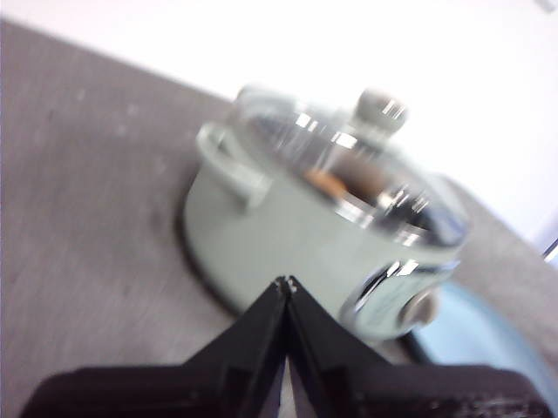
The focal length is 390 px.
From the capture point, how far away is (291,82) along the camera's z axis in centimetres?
83.2

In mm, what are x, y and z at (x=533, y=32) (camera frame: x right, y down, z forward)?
(565, -405, 904)

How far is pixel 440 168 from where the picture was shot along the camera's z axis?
1080mm

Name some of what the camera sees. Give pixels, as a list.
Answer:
- potato (330, 181)

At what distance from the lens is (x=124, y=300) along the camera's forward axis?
297 mm

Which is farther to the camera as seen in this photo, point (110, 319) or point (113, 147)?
point (113, 147)

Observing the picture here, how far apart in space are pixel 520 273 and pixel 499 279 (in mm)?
126

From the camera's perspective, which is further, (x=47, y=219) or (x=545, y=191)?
(x=545, y=191)

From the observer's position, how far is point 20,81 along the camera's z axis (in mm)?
502

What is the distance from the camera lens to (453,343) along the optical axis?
1.462 ft

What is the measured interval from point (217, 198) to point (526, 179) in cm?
115.3

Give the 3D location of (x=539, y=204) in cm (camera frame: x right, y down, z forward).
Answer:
(79.6, -1.7, 124.9)

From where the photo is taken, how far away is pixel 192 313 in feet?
1.041

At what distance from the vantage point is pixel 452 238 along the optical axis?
0.338 meters

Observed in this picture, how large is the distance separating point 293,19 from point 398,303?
2.076 ft

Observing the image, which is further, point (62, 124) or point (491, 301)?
point (491, 301)

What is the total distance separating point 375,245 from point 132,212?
0.797ft

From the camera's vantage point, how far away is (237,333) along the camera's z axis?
0.091 meters
